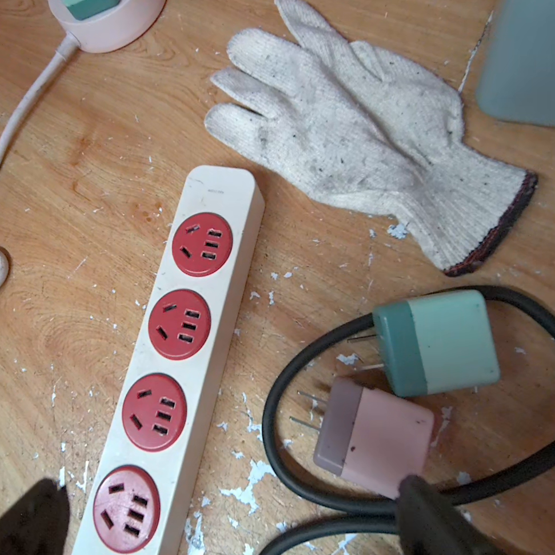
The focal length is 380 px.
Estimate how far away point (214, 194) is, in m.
0.23
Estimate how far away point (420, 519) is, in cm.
8.6
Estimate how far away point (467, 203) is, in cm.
20.7
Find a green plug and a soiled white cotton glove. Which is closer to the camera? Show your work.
Green plug: pixel (436, 343), depth ~ 17.5 cm
Soiled white cotton glove: pixel (459, 195), depth ~ 20.9 cm
Compare the depths: 17.5 < 20.9
Closer: green plug
